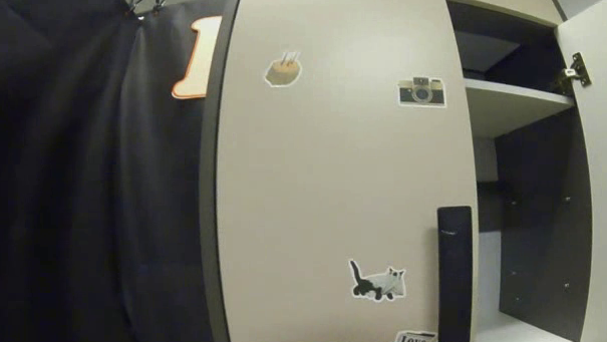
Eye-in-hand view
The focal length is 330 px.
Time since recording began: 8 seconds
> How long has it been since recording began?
It has been 8 seconds since recording began.
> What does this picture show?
It shows a pale cabinet door with stickers on it, next to an open cupboard section with shelves and a dark curtain.
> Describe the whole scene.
A light beige door with a dark handle fills the middle of the view, decorated with stickers that include a camera and a cat. To the right, a cupboard stands open, showing pale shelves and a dark inner wall. Dark fabric hangs on the left, with part of a white, orange-edged shape near the top.
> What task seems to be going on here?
It looks like a cabinet door is being opened or closed, though a single photo can't confirm it.
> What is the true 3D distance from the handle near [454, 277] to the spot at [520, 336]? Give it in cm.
36.5 cm
